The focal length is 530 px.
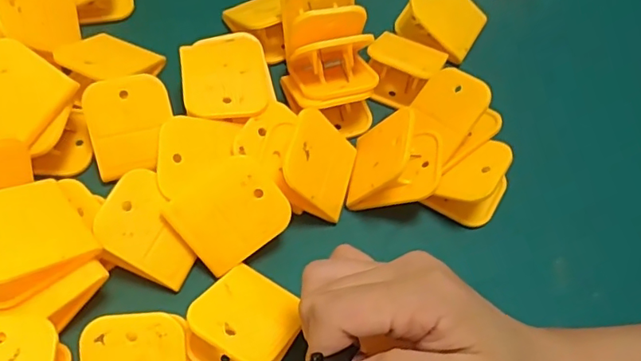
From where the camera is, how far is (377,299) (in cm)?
19.0

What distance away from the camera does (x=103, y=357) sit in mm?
239

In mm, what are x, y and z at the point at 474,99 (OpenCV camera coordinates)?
(87, -46, 303)

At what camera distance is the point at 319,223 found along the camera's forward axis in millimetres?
305

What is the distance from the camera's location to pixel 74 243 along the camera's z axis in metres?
0.249

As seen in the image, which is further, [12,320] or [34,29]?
[34,29]

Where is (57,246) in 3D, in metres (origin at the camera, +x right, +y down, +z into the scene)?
(-0.121, 0.031, 0.244)

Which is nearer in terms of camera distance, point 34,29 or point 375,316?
point 375,316

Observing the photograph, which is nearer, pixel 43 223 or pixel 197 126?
pixel 43 223

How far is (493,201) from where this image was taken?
31.2 cm

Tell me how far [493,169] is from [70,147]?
24.8 centimetres

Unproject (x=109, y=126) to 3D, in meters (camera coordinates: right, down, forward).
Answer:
(-0.120, -0.030, 0.306)

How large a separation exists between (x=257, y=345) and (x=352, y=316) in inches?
2.84

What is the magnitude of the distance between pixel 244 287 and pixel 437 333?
11.5 cm

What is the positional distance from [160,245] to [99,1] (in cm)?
20.0

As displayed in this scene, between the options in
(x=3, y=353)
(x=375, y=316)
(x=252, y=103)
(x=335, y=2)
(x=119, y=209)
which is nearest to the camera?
(x=375, y=316)

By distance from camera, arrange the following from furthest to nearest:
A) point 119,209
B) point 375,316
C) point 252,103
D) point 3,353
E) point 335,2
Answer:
point 335,2 → point 252,103 → point 119,209 → point 3,353 → point 375,316

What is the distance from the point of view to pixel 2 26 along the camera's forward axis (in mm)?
305

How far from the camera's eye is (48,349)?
234 millimetres

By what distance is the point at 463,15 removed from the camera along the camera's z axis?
1.223ft

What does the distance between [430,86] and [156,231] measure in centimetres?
18.1

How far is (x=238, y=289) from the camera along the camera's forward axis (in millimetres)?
266

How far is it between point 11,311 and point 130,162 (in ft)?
0.339
